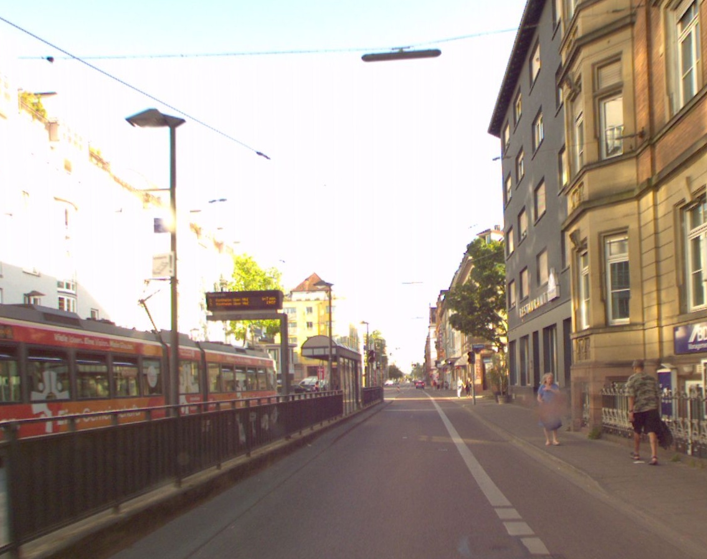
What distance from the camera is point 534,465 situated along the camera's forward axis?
1038 cm

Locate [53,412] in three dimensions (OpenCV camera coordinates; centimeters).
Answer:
(-656, 295, 1368)

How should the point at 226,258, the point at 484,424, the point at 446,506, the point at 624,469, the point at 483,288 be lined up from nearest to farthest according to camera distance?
the point at 446,506 < the point at 624,469 < the point at 484,424 < the point at 483,288 < the point at 226,258

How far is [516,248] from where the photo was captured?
29.7 metres

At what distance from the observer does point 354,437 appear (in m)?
16.4

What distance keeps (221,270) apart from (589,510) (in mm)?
62048

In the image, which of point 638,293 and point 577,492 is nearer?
point 577,492

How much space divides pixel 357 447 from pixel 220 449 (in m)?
6.12

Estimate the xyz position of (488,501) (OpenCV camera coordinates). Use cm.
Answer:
(175, 279, 730)

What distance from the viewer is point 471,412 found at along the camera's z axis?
25.6 metres

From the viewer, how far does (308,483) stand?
9024mm

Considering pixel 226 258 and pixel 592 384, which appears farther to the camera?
pixel 226 258

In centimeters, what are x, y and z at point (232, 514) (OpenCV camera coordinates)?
(-141, 273, 691)

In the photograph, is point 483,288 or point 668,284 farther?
point 483,288

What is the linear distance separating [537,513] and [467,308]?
117ft

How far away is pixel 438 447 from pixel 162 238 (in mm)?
8208

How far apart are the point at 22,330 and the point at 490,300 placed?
110ft

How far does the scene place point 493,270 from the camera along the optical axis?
4215 centimetres

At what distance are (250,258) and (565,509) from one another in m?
54.8

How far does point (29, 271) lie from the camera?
34215mm

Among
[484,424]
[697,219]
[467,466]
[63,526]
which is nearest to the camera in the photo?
[63,526]

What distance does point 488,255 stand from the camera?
44095mm

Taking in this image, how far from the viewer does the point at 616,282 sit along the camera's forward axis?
16.4 meters
